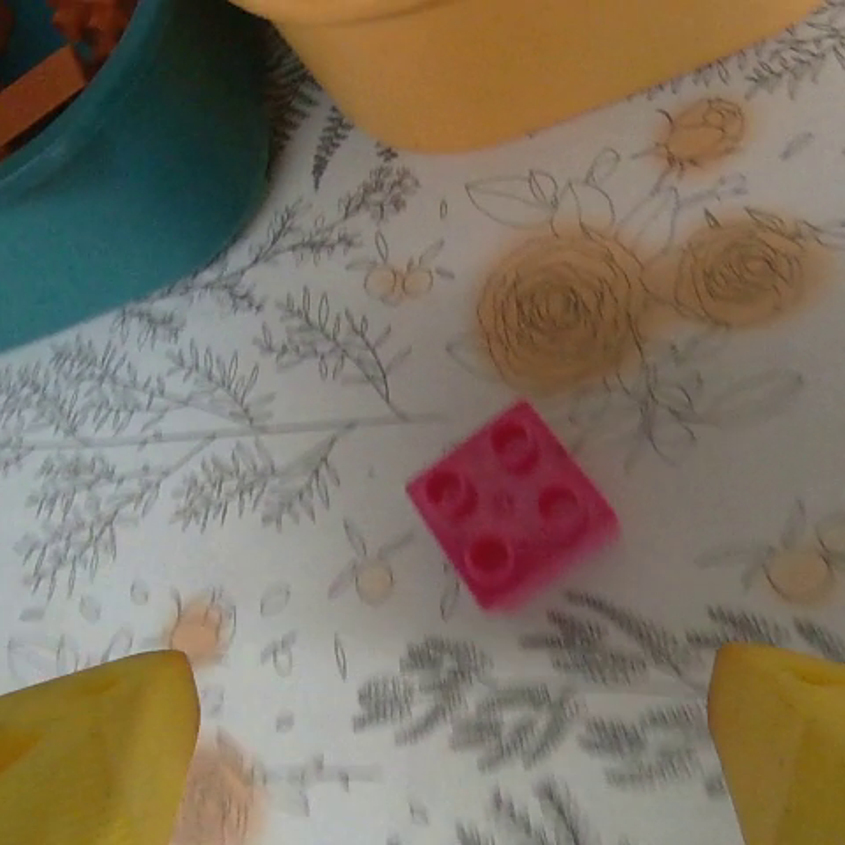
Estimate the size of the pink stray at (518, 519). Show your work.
True span: about 3.2 cm
Edge pixels: (463, 442), (559, 575)
Span in pixels = sqrt((559 - 463)^2 + (575 - 442)^2) = 164 px
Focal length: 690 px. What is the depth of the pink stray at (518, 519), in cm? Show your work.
Depth = focal length * true span / span in pixels = 690 * 3.2 / 164 = 13.5 cm
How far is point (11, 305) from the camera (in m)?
0.180
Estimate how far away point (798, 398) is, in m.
0.144
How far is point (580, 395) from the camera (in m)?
0.158
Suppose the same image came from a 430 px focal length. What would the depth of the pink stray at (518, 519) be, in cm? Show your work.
Depth = focal length * true span / span in pixels = 430 * 3.2 / 164 = 8.4 cm
